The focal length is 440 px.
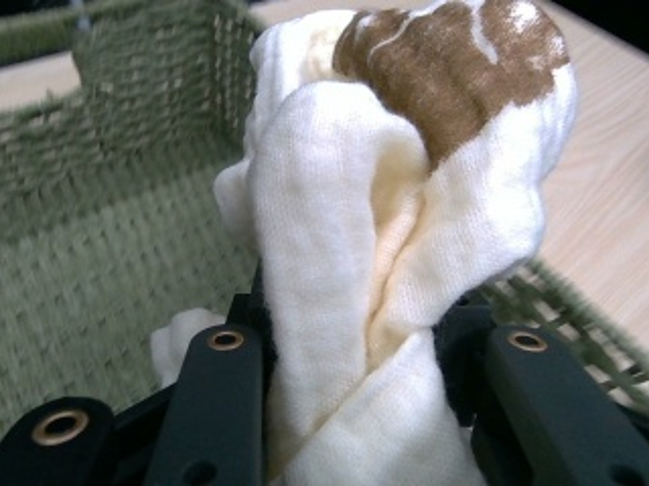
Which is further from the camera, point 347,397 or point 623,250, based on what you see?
point 623,250

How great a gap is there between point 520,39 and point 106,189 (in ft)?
0.957

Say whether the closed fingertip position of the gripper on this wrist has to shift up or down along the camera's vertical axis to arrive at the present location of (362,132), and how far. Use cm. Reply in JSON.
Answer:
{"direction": "up", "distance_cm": 2.4}

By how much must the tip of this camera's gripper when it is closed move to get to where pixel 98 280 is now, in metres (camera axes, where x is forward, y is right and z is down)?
(0.151, -0.146, 0.017)

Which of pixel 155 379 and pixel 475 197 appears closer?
pixel 475 197

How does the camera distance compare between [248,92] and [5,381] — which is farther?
[248,92]

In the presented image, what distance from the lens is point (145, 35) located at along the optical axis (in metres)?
0.263

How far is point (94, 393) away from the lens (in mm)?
227

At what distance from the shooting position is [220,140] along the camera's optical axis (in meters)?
0.342

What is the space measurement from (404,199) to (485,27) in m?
0.037

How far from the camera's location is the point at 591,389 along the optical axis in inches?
2.48

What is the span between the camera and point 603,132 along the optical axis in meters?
0.430

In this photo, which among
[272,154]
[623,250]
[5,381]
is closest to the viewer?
[272,154]

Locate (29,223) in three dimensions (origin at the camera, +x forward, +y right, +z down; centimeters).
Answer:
(27.8, -19.3, -1.3)

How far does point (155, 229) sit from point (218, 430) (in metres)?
0.258

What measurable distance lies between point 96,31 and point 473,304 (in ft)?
0.859

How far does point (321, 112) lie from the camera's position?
2.71 inches

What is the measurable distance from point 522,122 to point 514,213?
0.016 meters

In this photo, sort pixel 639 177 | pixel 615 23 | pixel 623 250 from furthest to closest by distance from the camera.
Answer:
pixel 615 23 > pixel 639 177 > pixel 623 250

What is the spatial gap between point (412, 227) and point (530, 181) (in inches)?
0.83

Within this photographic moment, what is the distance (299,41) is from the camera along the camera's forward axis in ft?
0.353

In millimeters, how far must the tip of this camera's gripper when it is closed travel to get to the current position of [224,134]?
258

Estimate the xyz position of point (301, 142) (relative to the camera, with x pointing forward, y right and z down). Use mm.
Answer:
(69, -4, -16)

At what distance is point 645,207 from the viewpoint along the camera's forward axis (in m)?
0.375

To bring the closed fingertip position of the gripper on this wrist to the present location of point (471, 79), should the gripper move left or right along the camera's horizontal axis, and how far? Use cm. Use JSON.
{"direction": "right", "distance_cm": 2.0}

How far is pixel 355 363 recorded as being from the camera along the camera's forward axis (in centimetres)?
7.3

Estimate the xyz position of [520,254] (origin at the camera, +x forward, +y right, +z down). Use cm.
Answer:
(7.4, 3.2, 0.2)
